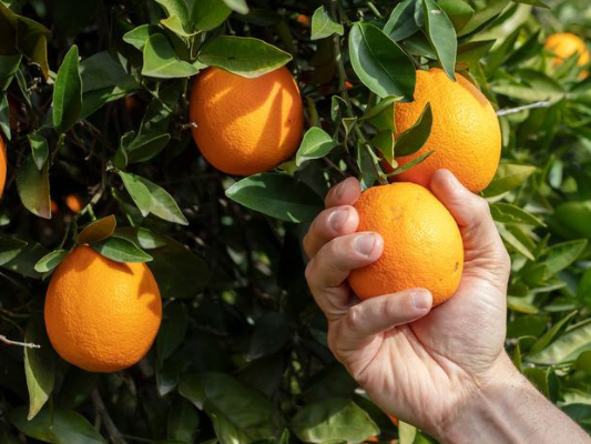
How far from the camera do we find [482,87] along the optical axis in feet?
3.08

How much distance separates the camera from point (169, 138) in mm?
794

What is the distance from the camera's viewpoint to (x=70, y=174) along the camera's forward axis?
2.99 ft

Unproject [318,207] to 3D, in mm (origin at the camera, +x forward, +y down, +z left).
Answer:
(845, -13, -20)

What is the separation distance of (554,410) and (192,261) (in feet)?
1.22

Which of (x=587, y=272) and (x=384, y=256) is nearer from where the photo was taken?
(x=384, y=256)

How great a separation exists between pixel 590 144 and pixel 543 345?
319 mm

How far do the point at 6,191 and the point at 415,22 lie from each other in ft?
1.28

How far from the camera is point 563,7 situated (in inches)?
56.2

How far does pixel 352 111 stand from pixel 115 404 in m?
0.43

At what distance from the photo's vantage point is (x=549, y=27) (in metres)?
1.36

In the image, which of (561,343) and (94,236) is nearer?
(94,236)

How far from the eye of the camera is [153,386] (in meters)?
1.03

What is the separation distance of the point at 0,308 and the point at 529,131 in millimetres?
600

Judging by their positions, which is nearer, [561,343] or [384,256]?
[384,256]

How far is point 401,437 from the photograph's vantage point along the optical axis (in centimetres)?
94

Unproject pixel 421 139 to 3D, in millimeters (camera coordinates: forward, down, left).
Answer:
(757, -64, -98)

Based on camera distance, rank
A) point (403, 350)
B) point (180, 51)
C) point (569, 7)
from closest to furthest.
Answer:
point (180, 51) < point (403, 350) < point (569, 7)

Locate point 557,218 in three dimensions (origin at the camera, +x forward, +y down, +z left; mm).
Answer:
(1142, -5, -311)

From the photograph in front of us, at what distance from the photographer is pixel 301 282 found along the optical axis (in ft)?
3.22

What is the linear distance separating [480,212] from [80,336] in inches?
13.4

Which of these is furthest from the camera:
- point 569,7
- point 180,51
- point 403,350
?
point 569,7

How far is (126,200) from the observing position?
0.85m
